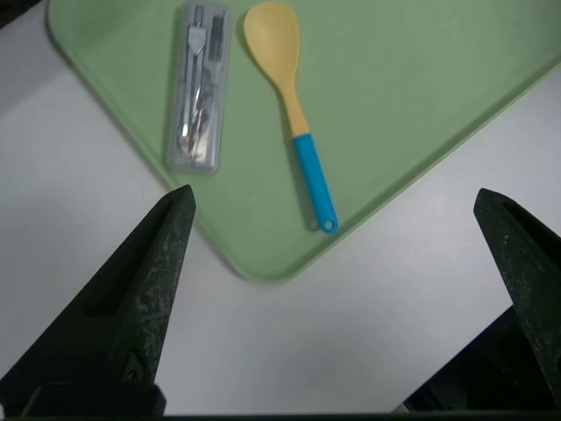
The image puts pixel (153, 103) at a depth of 28.8 cm.
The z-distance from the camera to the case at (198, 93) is 27.9 cm.
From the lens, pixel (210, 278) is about 29.1 cm away.
